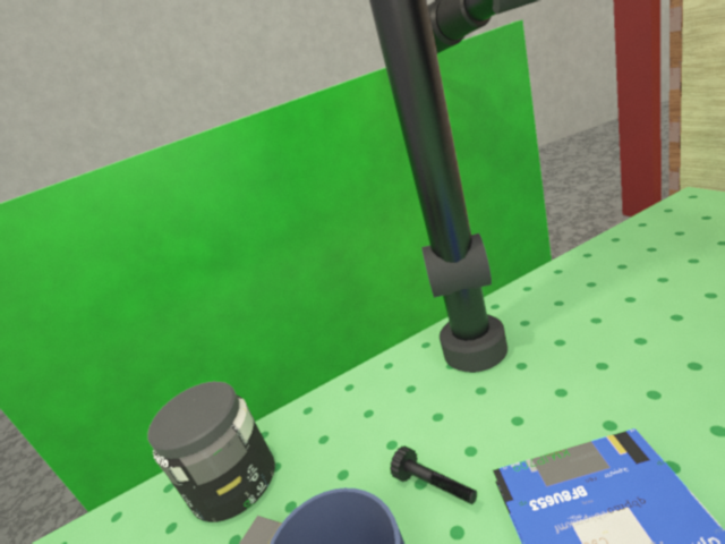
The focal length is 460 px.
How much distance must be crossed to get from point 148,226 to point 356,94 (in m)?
0.41

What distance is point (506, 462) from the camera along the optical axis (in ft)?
1.30

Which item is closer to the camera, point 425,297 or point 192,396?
point 192,396

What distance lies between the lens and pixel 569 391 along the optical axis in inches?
17.51

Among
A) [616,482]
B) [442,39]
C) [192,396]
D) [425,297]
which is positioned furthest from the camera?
[425,297]

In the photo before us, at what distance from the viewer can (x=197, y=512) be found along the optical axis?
42.2 cm

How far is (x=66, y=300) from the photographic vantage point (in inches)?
28.50

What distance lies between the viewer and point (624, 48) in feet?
7.19

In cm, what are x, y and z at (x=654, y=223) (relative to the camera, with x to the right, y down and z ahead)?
(42.0, -6.9, 66.6)

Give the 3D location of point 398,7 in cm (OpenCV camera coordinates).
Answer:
(2.6, -19.3, 33.7)

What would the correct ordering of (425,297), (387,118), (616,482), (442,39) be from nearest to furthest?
1. (616,482)
2. (442,39)
3. (387,118)
4. (425,297)

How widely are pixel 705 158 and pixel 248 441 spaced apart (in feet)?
2.45

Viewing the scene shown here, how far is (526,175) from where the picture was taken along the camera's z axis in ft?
3.37

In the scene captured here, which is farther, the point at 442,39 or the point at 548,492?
the point at 442,39

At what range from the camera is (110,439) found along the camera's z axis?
2.689 feet

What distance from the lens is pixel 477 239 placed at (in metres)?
0.46

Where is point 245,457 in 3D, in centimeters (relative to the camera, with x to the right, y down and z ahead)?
(-10.6, 16.7, 41.6)

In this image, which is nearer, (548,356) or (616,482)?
(616,482)

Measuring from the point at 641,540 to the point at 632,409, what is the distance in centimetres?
13.1

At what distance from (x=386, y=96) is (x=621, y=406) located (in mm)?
638

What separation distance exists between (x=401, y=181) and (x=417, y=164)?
504 millimetres

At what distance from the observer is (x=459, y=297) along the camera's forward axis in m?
0.47

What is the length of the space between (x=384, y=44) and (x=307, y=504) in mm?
344
